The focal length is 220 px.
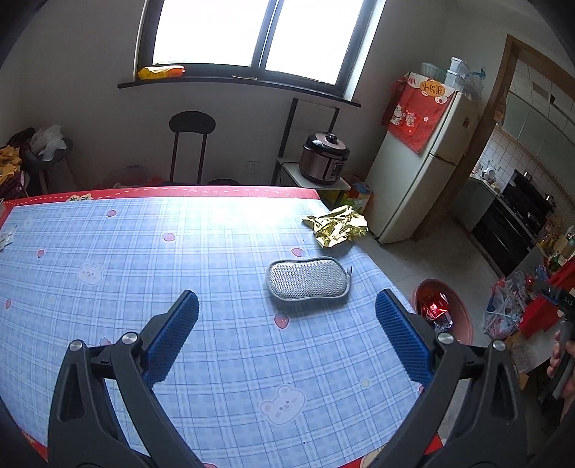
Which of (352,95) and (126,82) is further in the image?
(352,95)

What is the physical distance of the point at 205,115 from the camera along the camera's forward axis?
2.978 feet

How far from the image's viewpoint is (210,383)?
0.24 m

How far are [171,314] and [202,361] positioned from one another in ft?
0.79

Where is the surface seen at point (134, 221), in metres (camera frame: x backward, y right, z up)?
(-0.402, -0.339, 0.020)

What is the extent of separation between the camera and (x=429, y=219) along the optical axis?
175.4 centimetres

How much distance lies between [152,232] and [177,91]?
3.078 ft

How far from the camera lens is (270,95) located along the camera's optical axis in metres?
1.14

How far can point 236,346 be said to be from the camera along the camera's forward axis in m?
0.29

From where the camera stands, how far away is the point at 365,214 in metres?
1.85

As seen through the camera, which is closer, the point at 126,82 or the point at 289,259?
the point at 289,259

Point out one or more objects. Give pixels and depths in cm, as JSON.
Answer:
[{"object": "sponge", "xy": [307, 278], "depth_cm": 39.3}, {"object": "table", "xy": [143, 273], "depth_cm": 32.9}]

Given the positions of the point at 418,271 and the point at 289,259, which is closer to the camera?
the point at 289,259

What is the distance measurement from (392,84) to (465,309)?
1.63 meters

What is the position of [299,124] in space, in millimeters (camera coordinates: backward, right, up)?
(-1365, 78, 711)

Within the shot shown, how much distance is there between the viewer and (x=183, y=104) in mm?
963

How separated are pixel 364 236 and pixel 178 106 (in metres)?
1.65

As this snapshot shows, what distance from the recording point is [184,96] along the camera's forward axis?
93.1 cm
